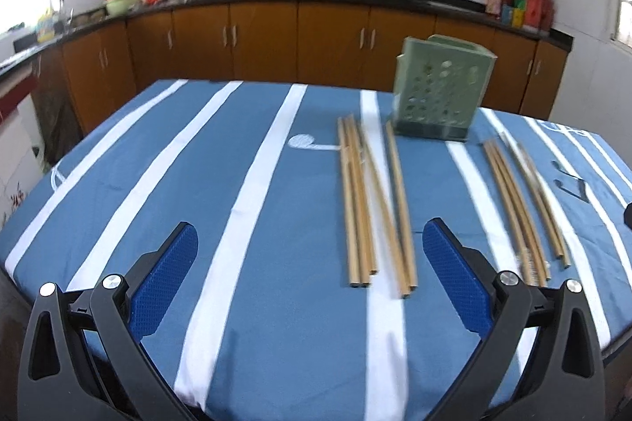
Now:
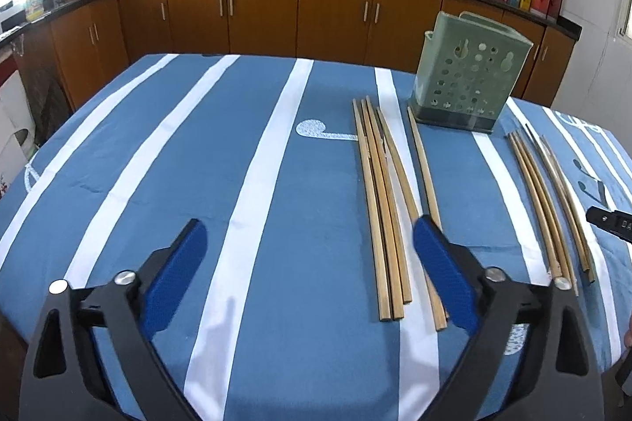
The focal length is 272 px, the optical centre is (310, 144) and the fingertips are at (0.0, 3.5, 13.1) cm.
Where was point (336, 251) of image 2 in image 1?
[315, 234]
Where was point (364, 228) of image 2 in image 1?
[340, 217]
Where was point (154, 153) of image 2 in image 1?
[169, 161]
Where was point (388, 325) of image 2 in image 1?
[356, 290]
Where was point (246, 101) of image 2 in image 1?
[246, 121]
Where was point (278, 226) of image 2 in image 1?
[269, 219]
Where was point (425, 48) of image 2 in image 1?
[399, 69]
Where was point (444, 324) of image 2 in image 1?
[409, 290]
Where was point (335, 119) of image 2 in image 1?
[323, 133]
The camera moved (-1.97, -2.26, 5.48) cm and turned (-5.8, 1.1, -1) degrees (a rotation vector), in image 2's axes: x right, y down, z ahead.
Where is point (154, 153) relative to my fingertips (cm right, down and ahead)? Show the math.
In image 1: (169, 161)
Lens distortion: significant, but it mostly cancels in the depth
Corrected for the turn = (169, 161) rotated by (5.8, -1.1, 1) degrees = (162, 131)
Shift in y = 131 - 153 = -22 px
Pixels from centre = 131 - 144 = -13 px
Depth = (focal length × move down - pixels from centre × move ahead) / shift = (272 × (-2.26) - (-13) × 5.48) / (-22) = (-614.72 - (-71.24)) / (-22) = -543.48 / (-22) = 24.7 cm
Right of the camera ≈ -16.0 cm
Down from the camera ≈ 0.9 cm
Offset = (right, down, depth) - fingertips = (-16.0, 0.9, 24.7) - (0.0, 3.5, 13.1) = (-16.0, -2.6, 11.6) cm
Between the fingers? no
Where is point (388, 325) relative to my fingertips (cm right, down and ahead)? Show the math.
In image 1: (356, 290)
Lens distortion: too large to triangulate
Estimated depth ≈ 14.4 cm
Right of the camera ≈ 5.1 cm
Down from the camera ≈ 11.8 cm
Offset = (right, down, depth) - fingertips = (5.1, 11.8, 14.4) - (0.0, 3.5, 13.1) = (5.1, 8.3, 1.3) cm
Between the fingers? no
